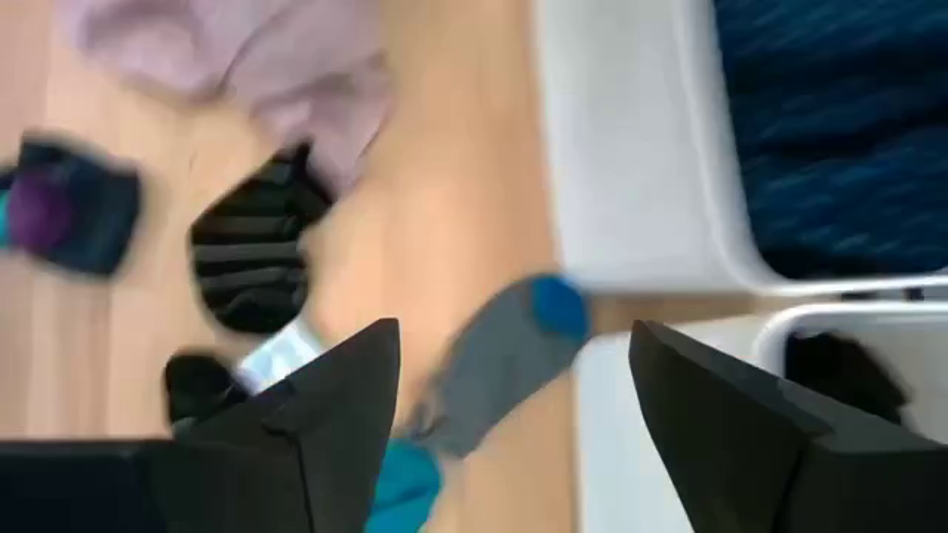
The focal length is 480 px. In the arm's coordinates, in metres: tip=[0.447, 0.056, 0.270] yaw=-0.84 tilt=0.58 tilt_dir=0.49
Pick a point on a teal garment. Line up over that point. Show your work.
Teal garment: pixel (409, 475)
Where the gripper would land: (433, 361)
Offset right in the image ≈ -0.016 m
Offset up in the image ≈ -0.082 m
Image right, in the arm's axes = (cos(yaw), sin(yaw)) = (cos(-0.84), sin(-0.84)) = (0.667, -0.745)
Image up, in the arm's axes = (-sin(yaw), cos(yaw)) = (0.745, 0.667)
Move = offset right × image right + offset up × image up = -0.016 × (0.667, -0.745) + (-0.082) × (0.745, 0.667) = (-0.072, -0.043) m
Goal = tip + move = (0.447, 0.056) + (-0.072, -0.043) = (0.375, 0.013) m
Distance to move = √((-0.072)² + (-0.043)²) = 0.084 m
Lined up before the move (within 0.02 m)? 0.084 ≥ 0.02, so no
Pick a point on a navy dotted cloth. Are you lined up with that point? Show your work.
Navy dotted cloth: pixel (834, 61)
Where the gripper would land: (433, 361)
Offset right in the image ≈ 0.160 m
Offset up in the image ≈ 0.131 m
Image right, in the arm's axes = (cos(yaw), sin(yaw)) = (cos(-0.84), sin(-0.84)) = (0.667, -0.745)
Image up, in the arm's axes = (-sin(yaw), cos(yaw)) = (0.745, 0.667)
Move = offset right × image right + offset up × image up = 0.160 × (0.667, -0.745) + 0.131 × (0.745, 0.667) = (0.204, -0.032) m
Goal = tip + move = (0.447, 0.056) + (0.204, -0.032) = (0.651, 0.024) m
Distance to move = √(0.204² + (-0.032)²) = 0.206 m
Lined up (within 0.02 m)? 0.206 ≥ 0.02, so no
